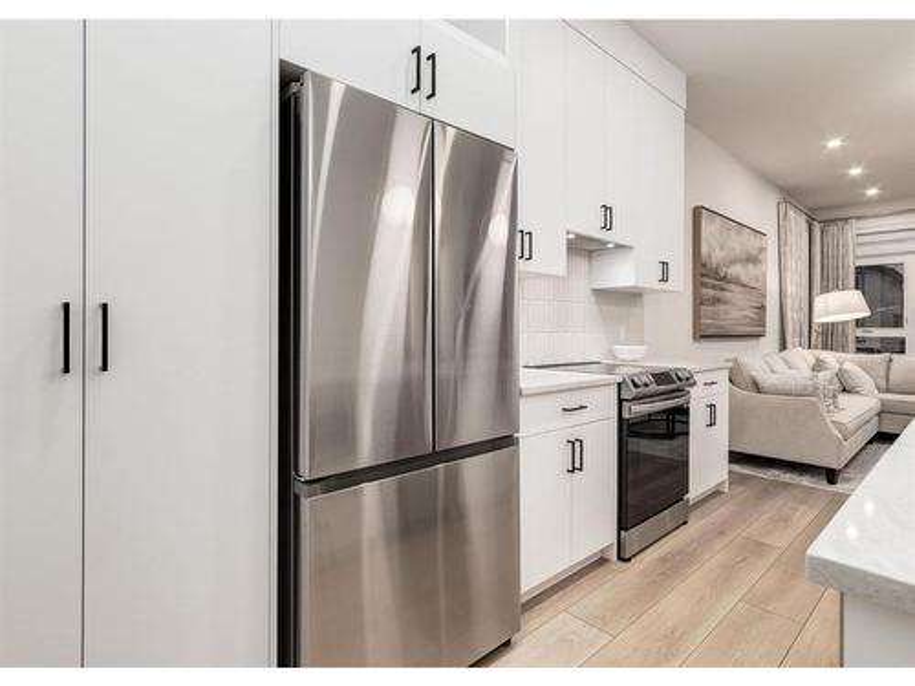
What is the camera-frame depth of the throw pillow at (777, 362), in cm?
451.4
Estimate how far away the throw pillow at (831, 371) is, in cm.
485.7
